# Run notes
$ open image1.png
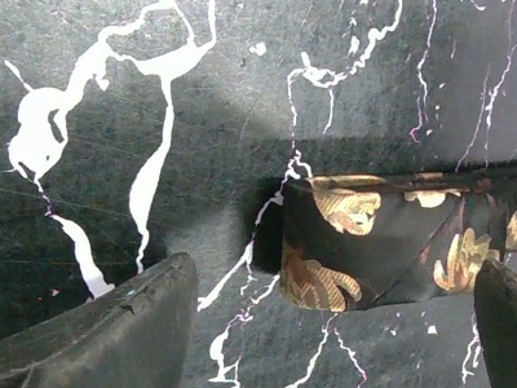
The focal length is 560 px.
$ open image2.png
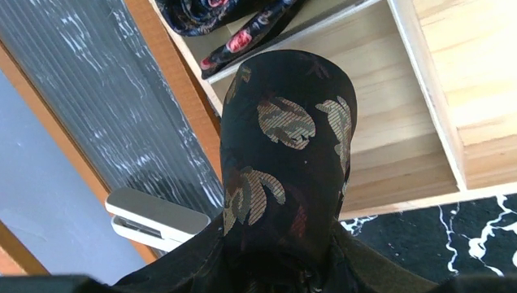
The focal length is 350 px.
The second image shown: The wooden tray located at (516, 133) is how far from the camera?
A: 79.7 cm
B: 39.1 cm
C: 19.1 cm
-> C
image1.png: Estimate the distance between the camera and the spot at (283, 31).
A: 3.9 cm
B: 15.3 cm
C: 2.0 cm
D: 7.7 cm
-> B
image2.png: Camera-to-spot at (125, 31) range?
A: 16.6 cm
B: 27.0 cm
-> B
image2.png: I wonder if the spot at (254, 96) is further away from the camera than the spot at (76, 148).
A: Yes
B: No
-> B
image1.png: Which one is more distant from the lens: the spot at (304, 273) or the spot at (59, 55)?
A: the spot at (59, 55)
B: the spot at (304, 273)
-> B
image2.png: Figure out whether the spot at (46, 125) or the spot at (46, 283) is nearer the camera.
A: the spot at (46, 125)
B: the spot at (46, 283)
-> B
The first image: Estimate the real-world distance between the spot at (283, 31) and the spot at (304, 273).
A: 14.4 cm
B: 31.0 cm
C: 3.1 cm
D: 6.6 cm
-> D
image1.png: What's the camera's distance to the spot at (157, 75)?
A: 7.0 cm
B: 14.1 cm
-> B
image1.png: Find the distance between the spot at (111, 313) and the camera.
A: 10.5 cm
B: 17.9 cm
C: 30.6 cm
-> A
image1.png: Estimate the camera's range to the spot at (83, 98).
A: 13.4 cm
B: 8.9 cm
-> A
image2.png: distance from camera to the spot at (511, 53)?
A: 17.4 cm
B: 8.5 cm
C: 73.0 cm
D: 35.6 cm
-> A
